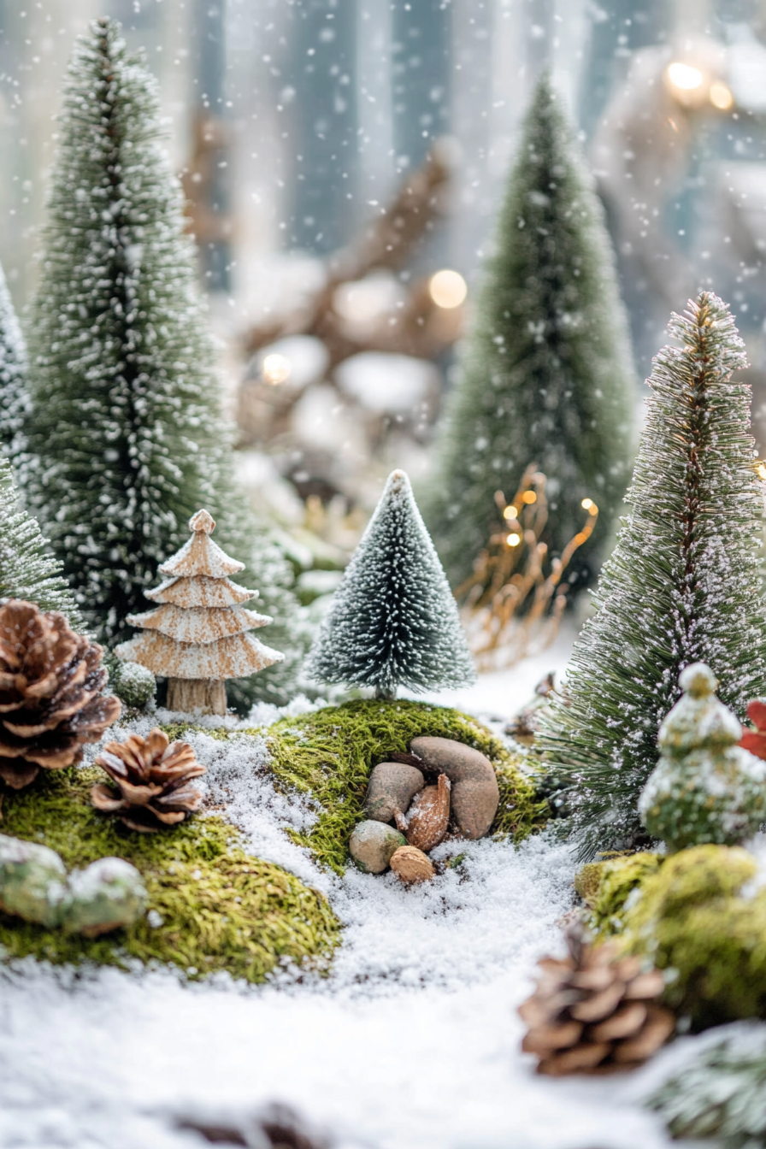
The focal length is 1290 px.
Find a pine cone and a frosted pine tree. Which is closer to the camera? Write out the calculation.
Pine cone: pixel (594, 1011), depth ≈ 40.4 cm
Frosted pine tree: pixel (127, 363), depth ≈ 62.9 cm
Compare the depths: 40.4 < 62.9
Closer: pine cone
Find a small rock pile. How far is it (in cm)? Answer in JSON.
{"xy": [423, 807], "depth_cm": 55.2}
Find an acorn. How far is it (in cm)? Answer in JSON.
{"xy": [427, 816], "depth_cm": 54.9}
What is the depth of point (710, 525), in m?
0.520
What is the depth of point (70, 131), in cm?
62.3
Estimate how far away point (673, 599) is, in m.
0.526
